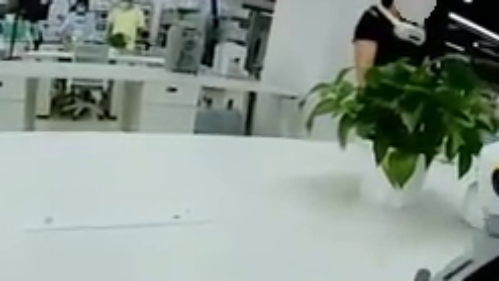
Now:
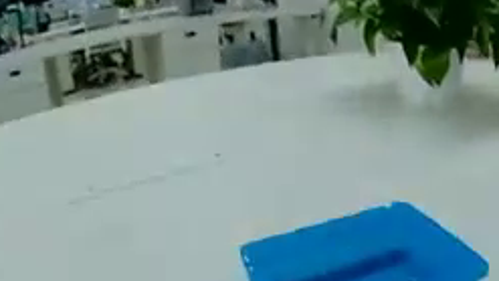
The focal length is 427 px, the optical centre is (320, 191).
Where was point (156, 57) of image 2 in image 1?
[134, 104]
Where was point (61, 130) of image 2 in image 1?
[31, 155]
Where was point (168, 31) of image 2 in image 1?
[151, 81]
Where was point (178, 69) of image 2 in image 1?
[153, 122]
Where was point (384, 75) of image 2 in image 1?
[351, 170]
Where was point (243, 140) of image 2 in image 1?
[204, 208]
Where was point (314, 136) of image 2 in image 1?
[273, 218]
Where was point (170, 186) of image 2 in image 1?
[128, 238]
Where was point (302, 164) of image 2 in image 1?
[257, 243]
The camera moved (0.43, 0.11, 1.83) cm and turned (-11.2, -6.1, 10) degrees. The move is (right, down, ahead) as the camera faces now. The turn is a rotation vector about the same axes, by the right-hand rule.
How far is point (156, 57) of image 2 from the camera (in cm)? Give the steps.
Match in image 1: (134, 104)
Lens distortion: too large to triangulate
Depth ≈ 261.6 cm
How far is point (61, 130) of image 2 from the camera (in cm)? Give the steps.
Match in image 1: (31, 155)
Lens distortion: too large to triangulate
Depth ≈ 77.6 cm
